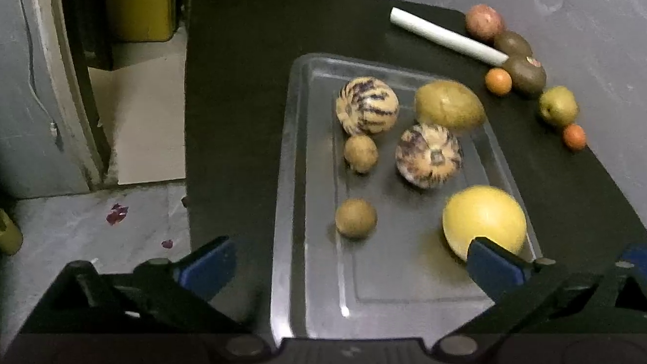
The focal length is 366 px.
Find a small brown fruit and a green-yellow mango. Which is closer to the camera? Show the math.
Small brown fruit: pixel (356, 217), depth ≈ 23.6 cm
Green-yellow mango: pixel (449, 104), depth ≈ 31.6 cm
Compare the depths: 23.6 < 31.6
Closer to the camera: small brown fruit
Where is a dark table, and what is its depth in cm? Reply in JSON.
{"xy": [231, 86], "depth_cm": 32.9}
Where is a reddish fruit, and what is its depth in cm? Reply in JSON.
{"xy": [484, 22], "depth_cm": 52.3}
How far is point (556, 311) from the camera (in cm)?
7.9
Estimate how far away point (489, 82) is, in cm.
42.7
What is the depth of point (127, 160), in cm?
106.2
